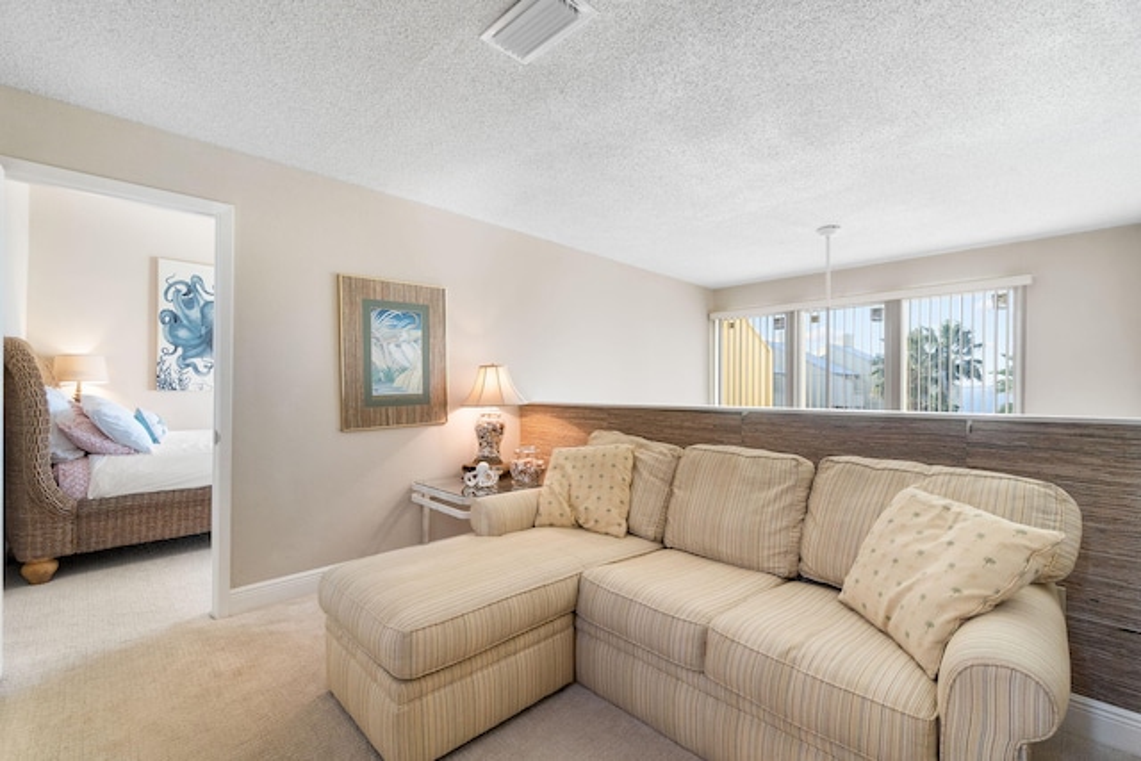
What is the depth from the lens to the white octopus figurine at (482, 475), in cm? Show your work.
Edges: (463, 477), (500, 477)
True size across the view ≈ 21.3 cm
Size in the image = 500 - 463 = 37 px
Focal length ≈ 520 px
Depth = focal length · true size / size in the image = 520 · 21.3 / 37 = 299.4 cm
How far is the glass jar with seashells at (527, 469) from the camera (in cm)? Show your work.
Edges: (527, 445), (527, 487)
True size across the view ≈ 25.2 cm
Size in the image = 487 - 445 = 42 px
Depth = focal length · true size / size in the image = 520 · 25.2 / 42 = 312.0 cm
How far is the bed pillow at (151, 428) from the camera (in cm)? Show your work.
Edges: (136, 408), (161, 443)
True size across the view ≈ 33.0 cm
Size in the image = √((161 - 136)² + (443 - 408)²) = 43 px
Depth = focal length · true size / size in the image = 520 · 33.0 / 43 = 399.1 cm
